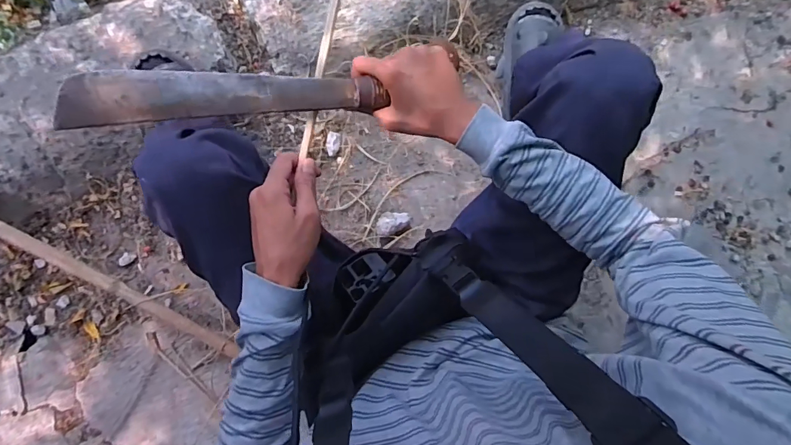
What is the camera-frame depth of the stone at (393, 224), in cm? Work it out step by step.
Opposite edges: (375, 226), (410, 226)
Physical span parallel to the image plane ≈ 8.2 cm
Span in the image = 410 - 375 = 35 px
Focal length ≈ 430 px
Distance from the camera = focal length * physical span / span in the image = 430 * 8.2 / 35 = 100.7 cm
